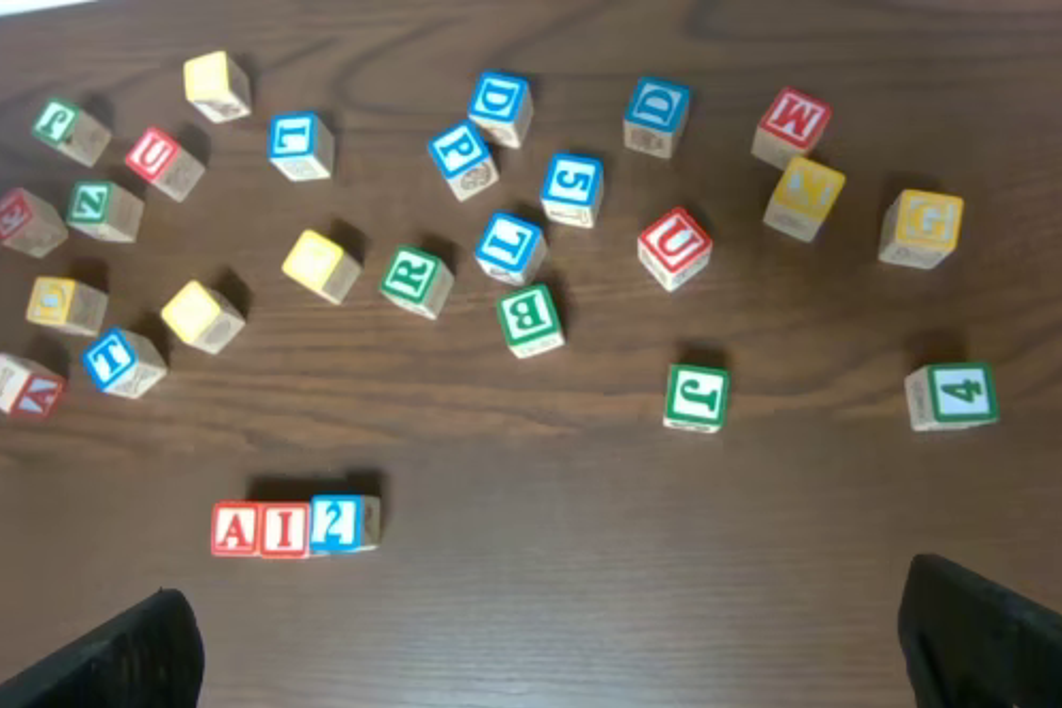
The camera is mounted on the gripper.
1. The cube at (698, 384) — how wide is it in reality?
Around 3.0 cm
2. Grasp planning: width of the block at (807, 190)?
Around 3.1 cm
